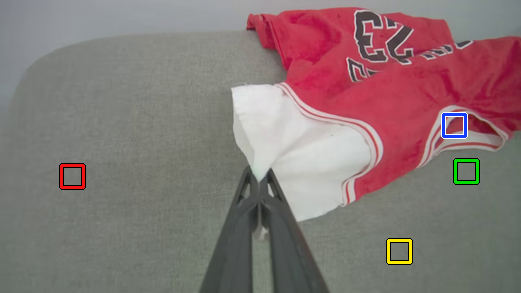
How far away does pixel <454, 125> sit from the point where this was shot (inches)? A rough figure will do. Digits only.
9

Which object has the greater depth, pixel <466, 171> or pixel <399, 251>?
pixel <466, 171>

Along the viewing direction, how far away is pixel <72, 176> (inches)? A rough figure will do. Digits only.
9

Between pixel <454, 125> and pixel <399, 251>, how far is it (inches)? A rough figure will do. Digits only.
6

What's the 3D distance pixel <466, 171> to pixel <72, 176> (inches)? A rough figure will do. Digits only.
18

